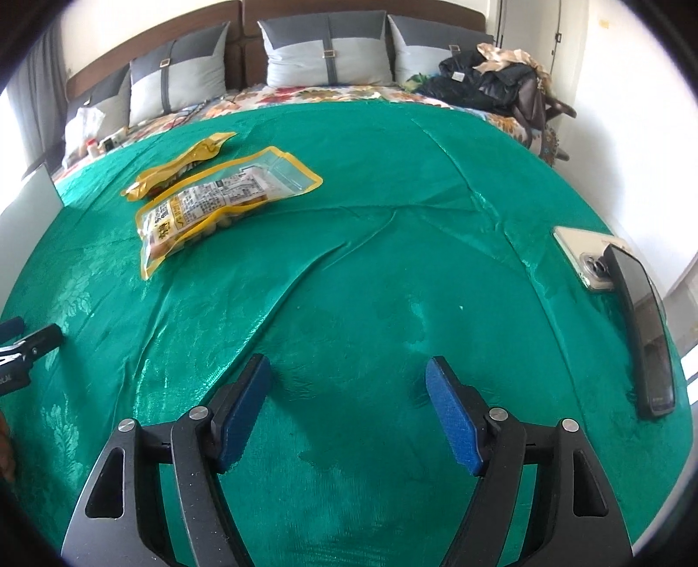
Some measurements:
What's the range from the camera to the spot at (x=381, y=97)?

Roughly 735 millimeters.

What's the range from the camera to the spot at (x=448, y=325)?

Roughly 135 millimeters.

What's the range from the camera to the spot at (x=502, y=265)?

Roughly 163 millimeters.

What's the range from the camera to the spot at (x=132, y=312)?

Roughly 137 millimeters.

